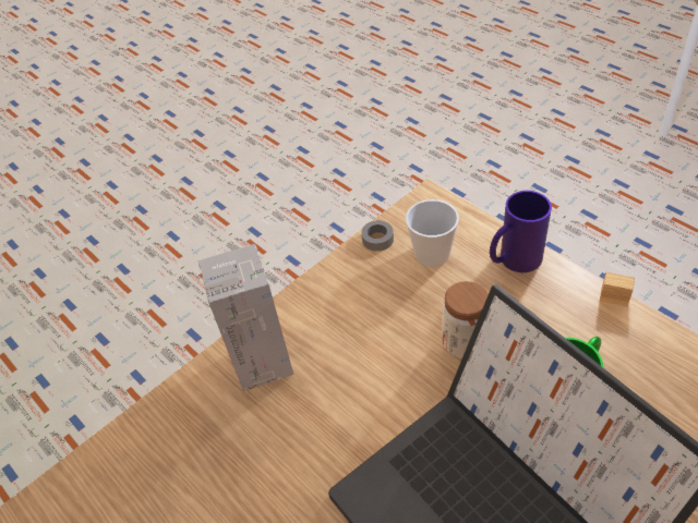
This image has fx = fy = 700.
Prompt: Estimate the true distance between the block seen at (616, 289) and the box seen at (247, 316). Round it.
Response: Roughly 52 cm.

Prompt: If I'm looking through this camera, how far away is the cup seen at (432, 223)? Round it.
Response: About 110 cm.

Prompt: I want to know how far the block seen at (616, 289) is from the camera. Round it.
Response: The block seen at (616, 289) sits about 99 cm away.

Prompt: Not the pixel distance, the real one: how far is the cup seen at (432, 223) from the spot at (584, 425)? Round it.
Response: 44 cm or so.

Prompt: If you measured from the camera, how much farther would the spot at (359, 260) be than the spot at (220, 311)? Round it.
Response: Just about 27 cm.

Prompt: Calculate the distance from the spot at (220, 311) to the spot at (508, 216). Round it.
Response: Looks like 43 cm.

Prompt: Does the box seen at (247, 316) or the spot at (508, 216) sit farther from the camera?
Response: That would be the spot at (508, 216).

